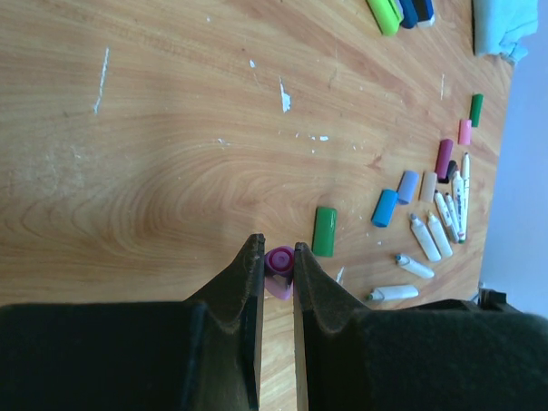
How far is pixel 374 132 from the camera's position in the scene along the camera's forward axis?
0.263m

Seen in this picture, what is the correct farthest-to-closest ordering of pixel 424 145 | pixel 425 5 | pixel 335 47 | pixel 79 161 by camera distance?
pixel 424 145 → pixel 425 5 → pixel 335 47 → pixel 79 161

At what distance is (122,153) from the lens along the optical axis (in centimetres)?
12.6

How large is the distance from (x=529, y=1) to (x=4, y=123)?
63.7 cm

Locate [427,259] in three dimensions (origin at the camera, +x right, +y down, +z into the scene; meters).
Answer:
(0.179, 0.063, 0.408)

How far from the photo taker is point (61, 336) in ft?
0.107

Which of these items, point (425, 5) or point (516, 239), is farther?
point (516, 239)

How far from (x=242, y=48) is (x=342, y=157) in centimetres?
10.4

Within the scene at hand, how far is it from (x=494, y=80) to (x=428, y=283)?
343mm

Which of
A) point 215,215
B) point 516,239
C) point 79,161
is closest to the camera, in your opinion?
point 79,161

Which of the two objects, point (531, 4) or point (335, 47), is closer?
point (335, 47)

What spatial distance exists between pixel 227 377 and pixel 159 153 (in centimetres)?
10.0

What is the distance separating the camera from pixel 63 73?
10.9 centimetres

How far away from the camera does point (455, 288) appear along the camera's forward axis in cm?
53.4

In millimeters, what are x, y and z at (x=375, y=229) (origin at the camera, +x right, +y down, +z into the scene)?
(83, 20, 289)

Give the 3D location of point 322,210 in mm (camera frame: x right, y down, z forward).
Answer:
(30, 3, 218)

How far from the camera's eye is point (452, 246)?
1.585 feet

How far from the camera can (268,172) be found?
0.602 ft

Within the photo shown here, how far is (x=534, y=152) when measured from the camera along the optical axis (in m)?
0.656

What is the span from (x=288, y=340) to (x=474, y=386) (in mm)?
202

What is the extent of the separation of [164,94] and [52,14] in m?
0.041

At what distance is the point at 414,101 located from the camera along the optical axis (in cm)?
31.1

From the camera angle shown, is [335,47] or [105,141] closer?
[105,141]
